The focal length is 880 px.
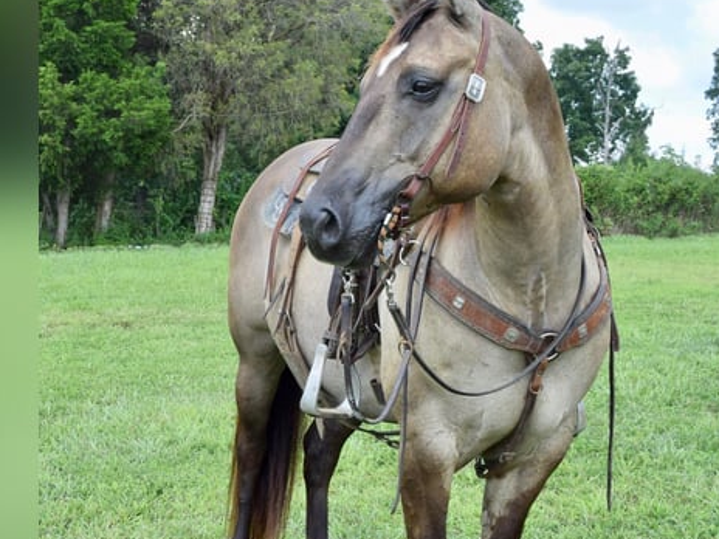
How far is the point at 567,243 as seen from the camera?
2.68 m

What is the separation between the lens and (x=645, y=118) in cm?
3757

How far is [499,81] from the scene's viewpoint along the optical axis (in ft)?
8.08

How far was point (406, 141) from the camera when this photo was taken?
2.33 metres

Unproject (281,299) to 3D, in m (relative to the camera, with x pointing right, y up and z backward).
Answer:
(-0.33, -0.13, -3.70)

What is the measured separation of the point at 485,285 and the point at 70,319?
349 inches

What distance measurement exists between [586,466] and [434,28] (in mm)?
3617

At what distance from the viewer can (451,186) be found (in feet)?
7.78

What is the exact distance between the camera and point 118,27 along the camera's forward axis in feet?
77.3

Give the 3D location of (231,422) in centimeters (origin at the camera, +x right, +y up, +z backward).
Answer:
(-94, -113, -646)

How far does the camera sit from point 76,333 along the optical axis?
9805mm

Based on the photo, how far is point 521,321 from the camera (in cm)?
265

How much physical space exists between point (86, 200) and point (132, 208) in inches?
54.1

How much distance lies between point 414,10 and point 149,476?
3772 mm

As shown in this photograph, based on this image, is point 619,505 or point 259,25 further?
point 259,25

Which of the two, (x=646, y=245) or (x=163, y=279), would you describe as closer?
(x=163, y=279)

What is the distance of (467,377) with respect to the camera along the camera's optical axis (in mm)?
2674

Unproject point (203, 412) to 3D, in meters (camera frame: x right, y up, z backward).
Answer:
(-1.18, -1.10, -6.70)

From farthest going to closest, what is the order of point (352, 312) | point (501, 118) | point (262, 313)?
point (262, 313) → point (352, 312) → point (501, 118)

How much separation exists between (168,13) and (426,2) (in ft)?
82.4

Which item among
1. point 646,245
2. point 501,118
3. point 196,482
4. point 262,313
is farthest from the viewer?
point 646,245

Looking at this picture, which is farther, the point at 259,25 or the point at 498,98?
the point at 259,25

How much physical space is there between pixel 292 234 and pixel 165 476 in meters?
2.23
